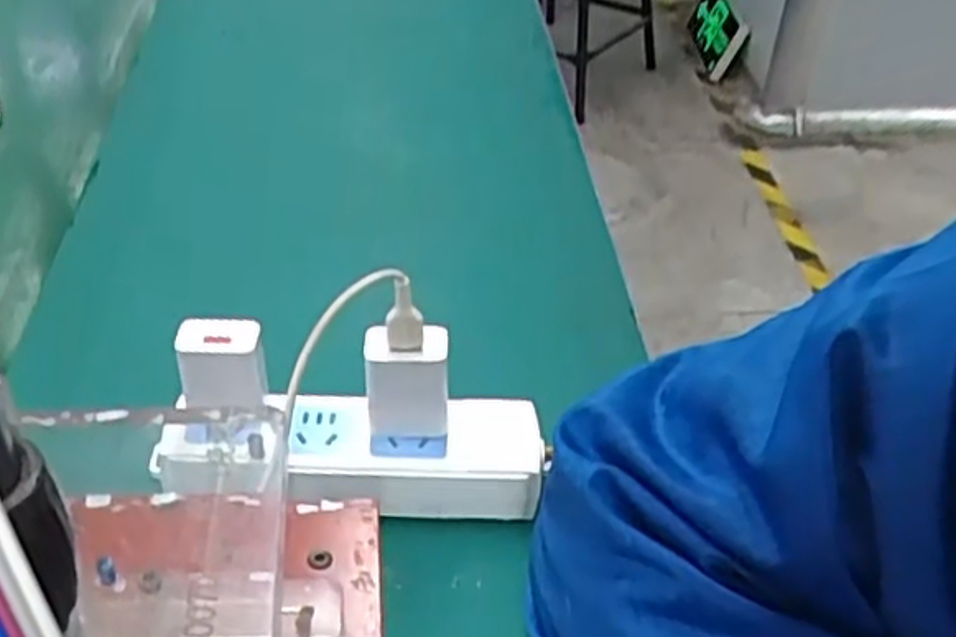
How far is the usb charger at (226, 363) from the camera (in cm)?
45.4
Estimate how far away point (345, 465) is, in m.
0.454
